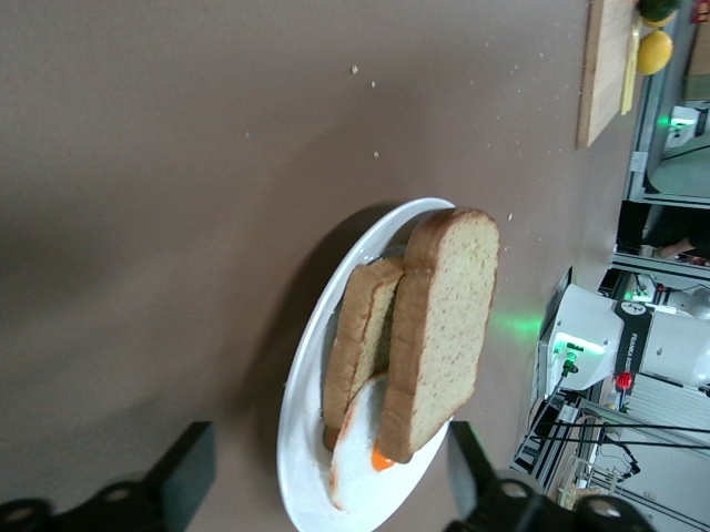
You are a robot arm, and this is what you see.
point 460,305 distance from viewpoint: 24.7 cm
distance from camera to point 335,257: 24.0 cm
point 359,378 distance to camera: 22.5 cm
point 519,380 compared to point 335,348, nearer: point 335,348
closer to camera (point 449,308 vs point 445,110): point 449,308
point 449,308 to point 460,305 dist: 1.4 cm
